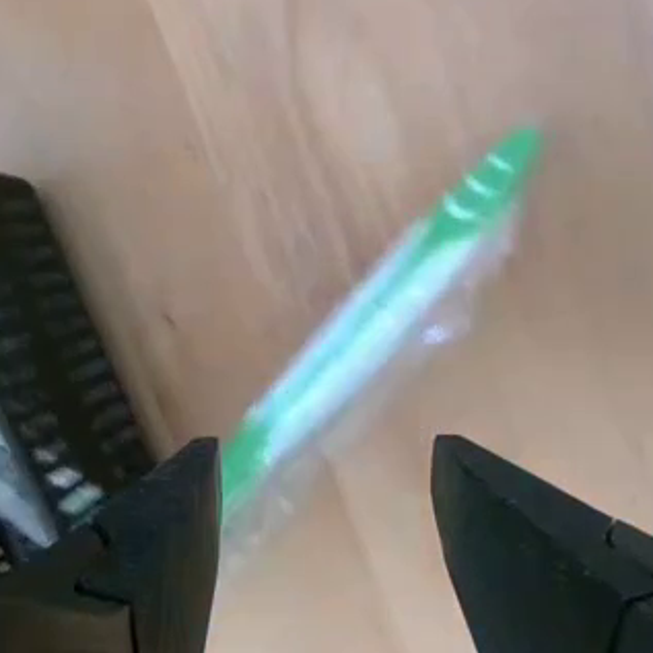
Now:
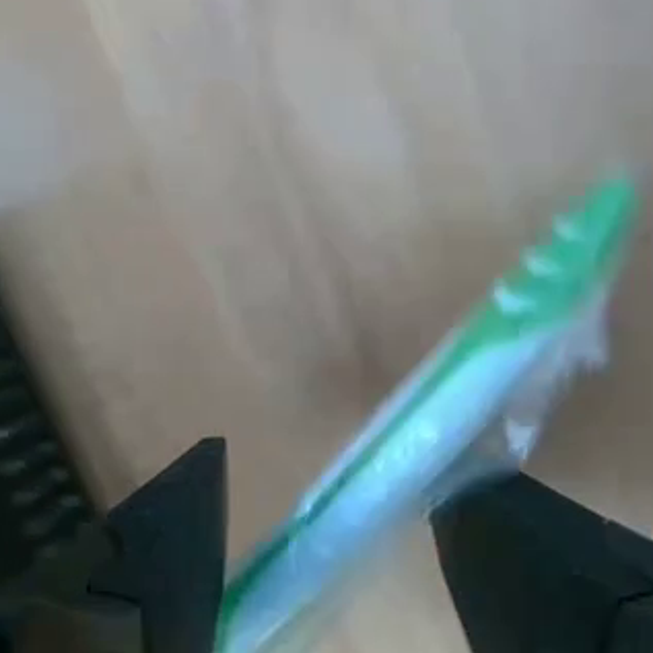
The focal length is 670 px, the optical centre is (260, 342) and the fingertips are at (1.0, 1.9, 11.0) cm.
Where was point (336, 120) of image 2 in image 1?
[348, 106]
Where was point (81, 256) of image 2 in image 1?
[136, 207]
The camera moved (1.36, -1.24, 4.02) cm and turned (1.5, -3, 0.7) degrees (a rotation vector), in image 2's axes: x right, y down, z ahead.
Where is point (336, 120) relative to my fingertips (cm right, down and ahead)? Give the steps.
Same point in image 1: (348, 106)
Lens distortion: small
Without the rotation = (348, 106) rotated by (-1.5, 3, -0.7) degrees = (380, 122)
Parallax in x = 380 - 336 = 44 px
Pixels from centre = 380 - 260 = 120 px
Depth = (focal length × move right - pixels from centre × move ahead) / parallax = (670 × 1.36 - 120 × 4.02) / 44 = (911.2 - 482.4) / 44 = 428.8 / 44 = 9.7 cm
Right of the camera = (x - centre x) × depth / focal length = (336 - 260) × 9.7 / 670 = 1.1 cm
Down from the camera = (y - centre y) × depth / focal length = (120 - 342) × 9.7 / 670 = -3.2 cm
Offset = (right, down, depth) - fingertips = (1.1, -3.2, 9.7) - (1.0, 1.9, 11.0) = (0.1, -5.1, -1.3) cm
Is that point where the fingertips would close? no
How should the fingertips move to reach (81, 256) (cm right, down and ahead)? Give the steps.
Same point in image 1: (136, 207)
Lens distortion: small
Without the rotation = (136, 207) rotated by (-1.5, 3, -0.7) degrees = (171, 227)
Parallax in x = 171 - 81 = 90 px
Pixels from centre = 171 - 260 = -89 px
Depth = (focal length × move right - pixels from centre × move ahead) / parallax = (670 × 1.36 - (-89) × 4.02) / 90 = (911.2 - (-357.78)) / 90 = 1268.98 / 90 = 14.1 cm
Right of the camera = (x - centre x) × depth / focal length = (81 - 260) × 14.1 / 670 = -3.8 cm
Down from the camera = (y - centre y) × depth / focal length = (256 - 342) × 14.1 / 670 = -1.8 cm
Offset = (right, down, depth) - fingertips = (-3.8, -1.8, 14.1) - (1.0, 1.9, 11.0) = (-4.8, -3.7, 3.1) cm
Is that point where the fingertips would close? no
